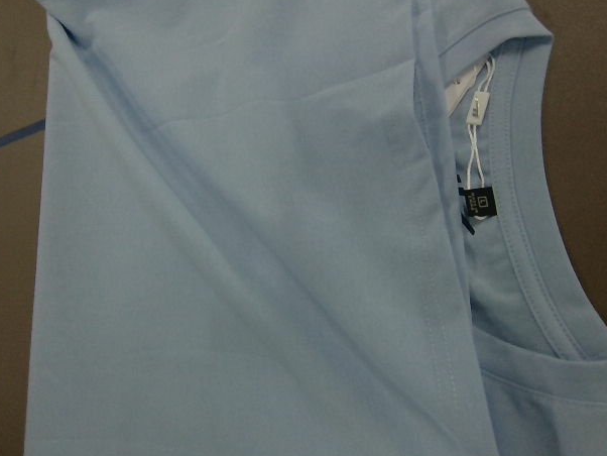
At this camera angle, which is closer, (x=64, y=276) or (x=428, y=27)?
(x=428, y=27)

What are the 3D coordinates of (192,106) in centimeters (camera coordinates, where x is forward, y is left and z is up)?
(32.9, 7.9, 8.6)

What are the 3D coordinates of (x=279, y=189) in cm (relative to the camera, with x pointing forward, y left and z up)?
(28.7, 1.5, 2.4)

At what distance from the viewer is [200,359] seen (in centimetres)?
29.0

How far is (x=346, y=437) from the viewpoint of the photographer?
0.805 ft

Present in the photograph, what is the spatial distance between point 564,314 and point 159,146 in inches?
10.74

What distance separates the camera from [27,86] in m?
0.412

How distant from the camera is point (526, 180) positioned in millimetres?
233

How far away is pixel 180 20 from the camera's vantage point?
1.148ft

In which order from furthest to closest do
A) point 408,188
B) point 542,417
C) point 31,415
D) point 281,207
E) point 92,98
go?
point 92,98 > point 31,415 > point 281,207 > point 408,188 > point 542,417

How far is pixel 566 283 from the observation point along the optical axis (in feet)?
0.714

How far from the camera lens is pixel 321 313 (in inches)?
10.32

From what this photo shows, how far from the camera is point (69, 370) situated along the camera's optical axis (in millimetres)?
331

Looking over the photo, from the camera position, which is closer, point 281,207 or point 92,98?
point 281,207

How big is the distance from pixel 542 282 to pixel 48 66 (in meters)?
0.417

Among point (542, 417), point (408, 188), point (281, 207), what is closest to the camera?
point (542, 417)

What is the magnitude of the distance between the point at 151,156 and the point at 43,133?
0.404 ft

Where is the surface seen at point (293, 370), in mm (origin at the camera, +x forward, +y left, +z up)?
(264, 5, -80)

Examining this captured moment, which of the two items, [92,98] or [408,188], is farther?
[92,98]

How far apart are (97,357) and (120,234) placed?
0.282 feet

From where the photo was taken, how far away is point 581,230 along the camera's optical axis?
0.719ft

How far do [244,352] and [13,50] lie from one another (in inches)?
14.41

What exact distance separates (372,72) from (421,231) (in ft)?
0.334
